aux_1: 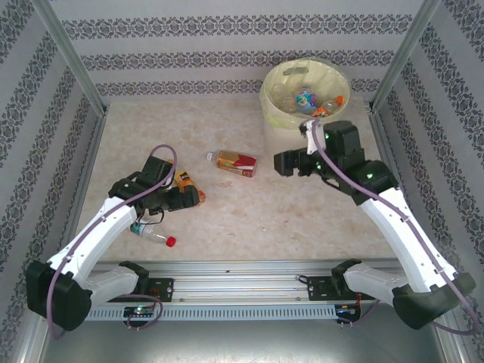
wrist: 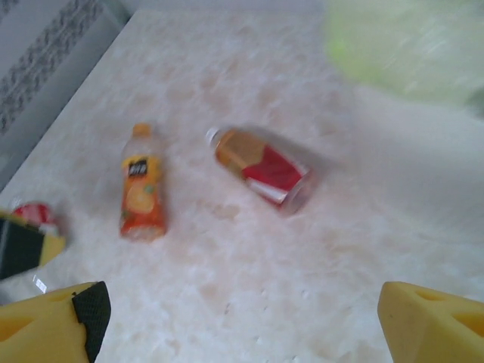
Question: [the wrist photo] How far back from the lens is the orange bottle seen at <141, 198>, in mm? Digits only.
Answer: 433

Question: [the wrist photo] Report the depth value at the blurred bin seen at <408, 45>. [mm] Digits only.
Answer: 138

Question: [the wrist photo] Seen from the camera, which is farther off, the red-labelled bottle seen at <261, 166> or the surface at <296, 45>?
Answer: surface at <296, 45>

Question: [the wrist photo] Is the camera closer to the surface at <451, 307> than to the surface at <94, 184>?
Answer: Yep.

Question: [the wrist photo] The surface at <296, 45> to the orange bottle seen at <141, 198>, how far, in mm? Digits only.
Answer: 389

